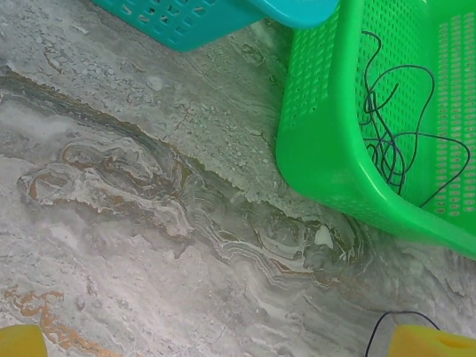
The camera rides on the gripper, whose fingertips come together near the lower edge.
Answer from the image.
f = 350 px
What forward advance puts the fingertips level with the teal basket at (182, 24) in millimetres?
160
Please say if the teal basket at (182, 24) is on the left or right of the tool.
left
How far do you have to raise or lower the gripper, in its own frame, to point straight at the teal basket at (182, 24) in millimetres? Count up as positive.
+84
